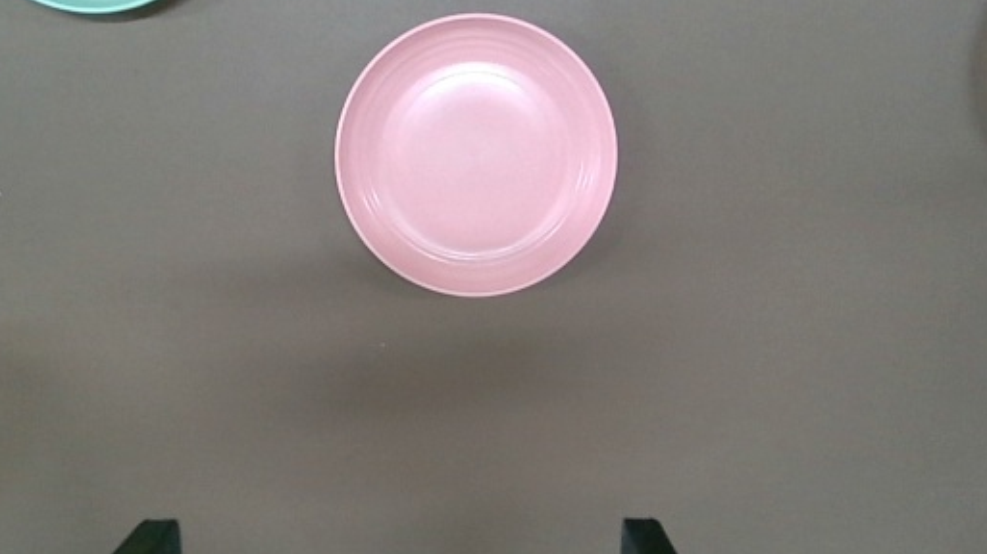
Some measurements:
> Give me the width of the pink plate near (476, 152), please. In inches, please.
about 7.8 in
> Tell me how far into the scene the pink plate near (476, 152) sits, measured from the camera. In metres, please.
about 0.541 m
